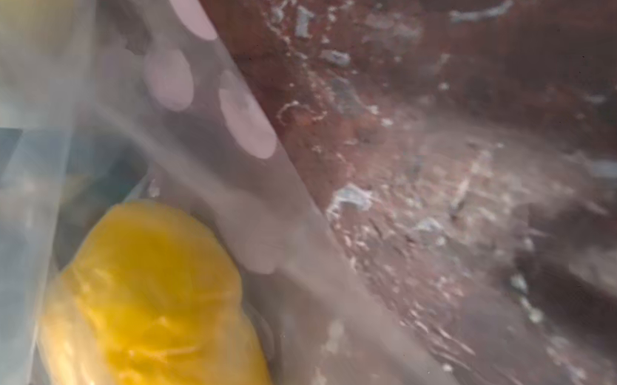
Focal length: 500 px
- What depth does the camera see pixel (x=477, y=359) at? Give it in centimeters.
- It's about 13.0 centimeters away.
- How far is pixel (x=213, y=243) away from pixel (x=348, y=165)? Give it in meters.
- I get 0.053 meters.
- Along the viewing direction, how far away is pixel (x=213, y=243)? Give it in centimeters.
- Estimated at 16.0 centimeters.
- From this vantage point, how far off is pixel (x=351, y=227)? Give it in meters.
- Pixel (x=351, y=227) sits about 0.139 meters away.
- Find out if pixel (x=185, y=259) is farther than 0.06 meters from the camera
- Yes
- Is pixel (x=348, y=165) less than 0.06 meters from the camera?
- No
